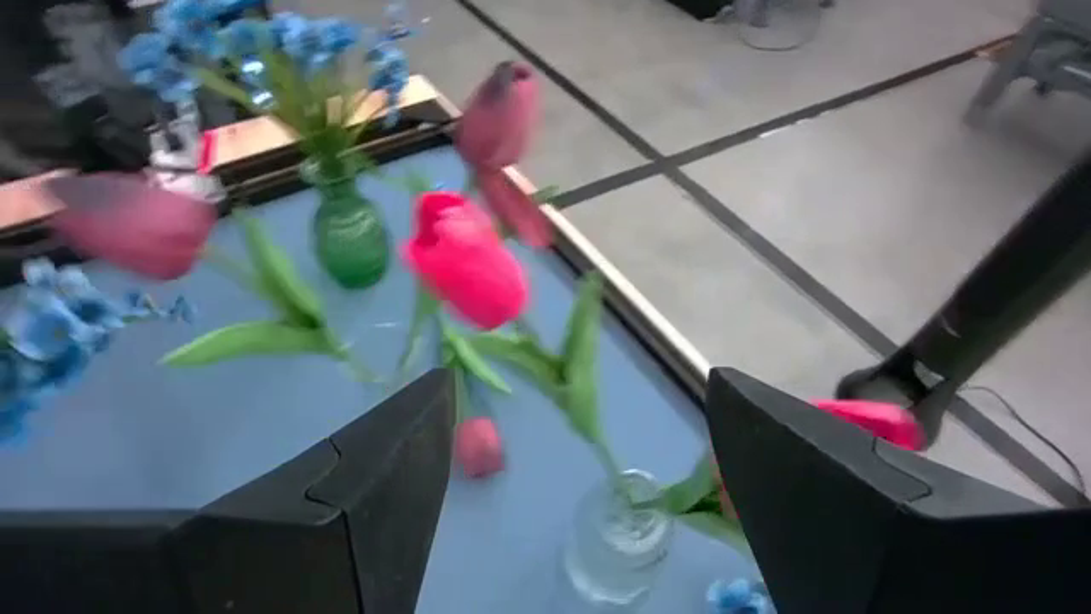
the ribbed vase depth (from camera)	317mm
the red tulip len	46mm
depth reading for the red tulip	158mm
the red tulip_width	26mm
